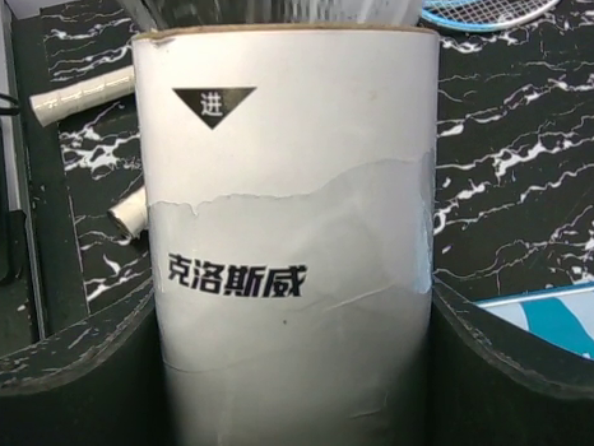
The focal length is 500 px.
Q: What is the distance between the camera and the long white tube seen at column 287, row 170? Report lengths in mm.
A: 74 millimetres
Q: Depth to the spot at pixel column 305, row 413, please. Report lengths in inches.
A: 3.5 inches
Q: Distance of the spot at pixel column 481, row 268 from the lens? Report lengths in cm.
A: 40.9 centimetres
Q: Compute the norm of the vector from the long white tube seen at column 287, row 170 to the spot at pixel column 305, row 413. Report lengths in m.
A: 0.043 metres
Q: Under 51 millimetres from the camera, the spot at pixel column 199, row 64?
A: No
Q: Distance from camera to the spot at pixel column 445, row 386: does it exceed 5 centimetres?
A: Yes
